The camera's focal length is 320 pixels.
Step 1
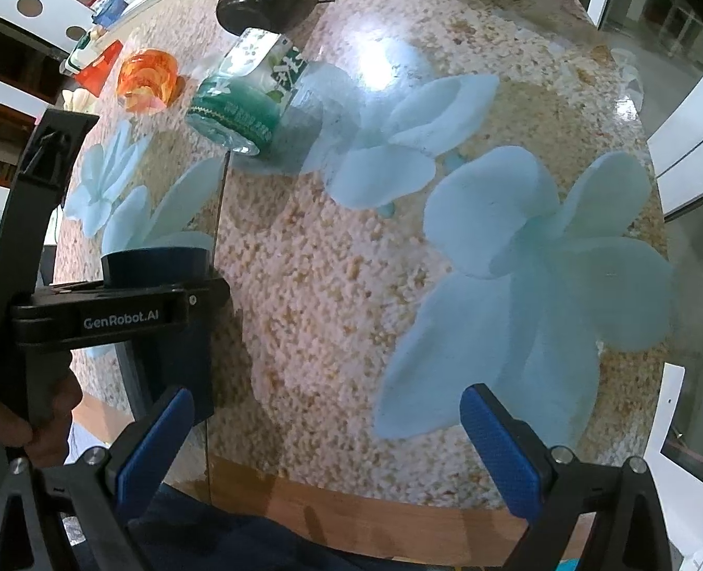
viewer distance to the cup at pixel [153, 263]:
15.6 cm
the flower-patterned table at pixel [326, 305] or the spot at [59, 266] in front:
the flower-patterned table at pixel [326, 305]
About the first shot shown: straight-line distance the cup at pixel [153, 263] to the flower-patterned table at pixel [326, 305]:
10.6 cm
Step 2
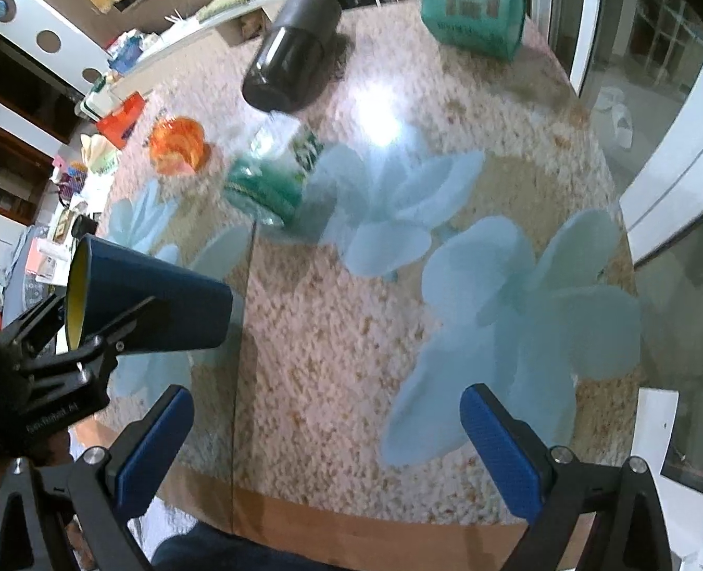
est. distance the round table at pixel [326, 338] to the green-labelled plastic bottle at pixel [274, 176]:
12.6 cm
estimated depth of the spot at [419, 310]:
22.3 cm
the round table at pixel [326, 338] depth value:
23.6 cm
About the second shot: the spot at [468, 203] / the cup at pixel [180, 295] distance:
21.7 cm
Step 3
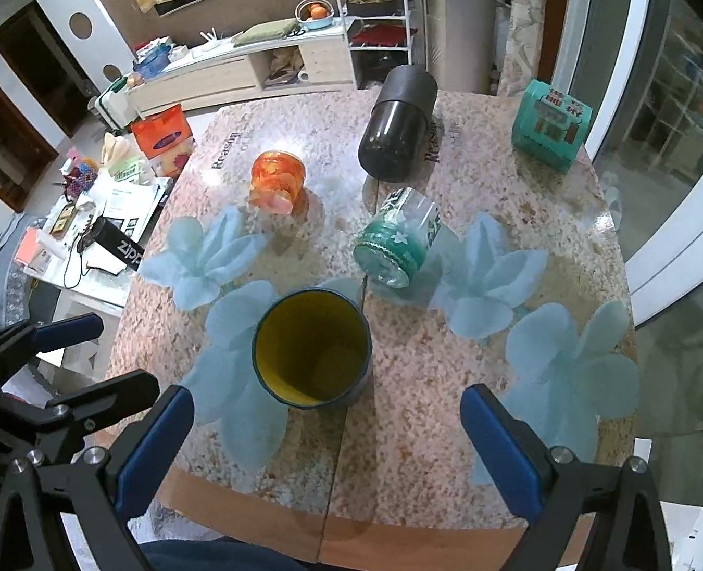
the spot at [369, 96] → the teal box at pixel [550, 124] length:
29.5 cm
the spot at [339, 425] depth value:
27.3 cm
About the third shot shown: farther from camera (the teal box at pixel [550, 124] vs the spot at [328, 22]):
the spot at [328, 22]
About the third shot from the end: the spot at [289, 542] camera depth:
17.5 cm
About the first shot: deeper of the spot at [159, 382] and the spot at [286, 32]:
the spot at [286, 32]
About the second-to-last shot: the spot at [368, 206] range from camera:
25.3 cm
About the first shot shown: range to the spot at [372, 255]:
18.8 cm
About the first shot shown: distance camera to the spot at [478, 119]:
17.7 cm
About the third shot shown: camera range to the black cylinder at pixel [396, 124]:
33.2 cm
